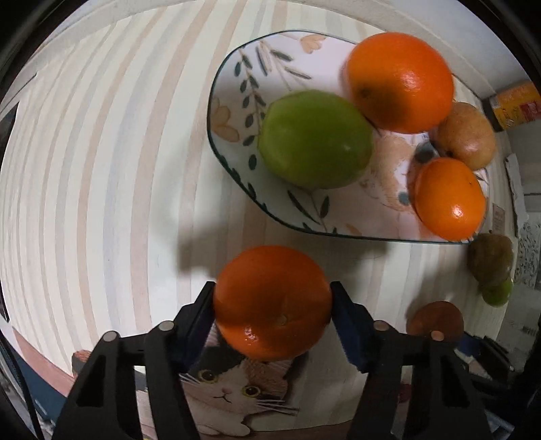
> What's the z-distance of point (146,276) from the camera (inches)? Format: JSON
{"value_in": 4.9}
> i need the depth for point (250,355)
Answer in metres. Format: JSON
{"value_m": 0.091}
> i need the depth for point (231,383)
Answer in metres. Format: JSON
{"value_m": 0.134}
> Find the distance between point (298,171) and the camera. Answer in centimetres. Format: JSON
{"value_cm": 9.0}
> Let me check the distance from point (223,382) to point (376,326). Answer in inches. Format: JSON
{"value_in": 5.3}
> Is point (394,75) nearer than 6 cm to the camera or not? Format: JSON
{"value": false}
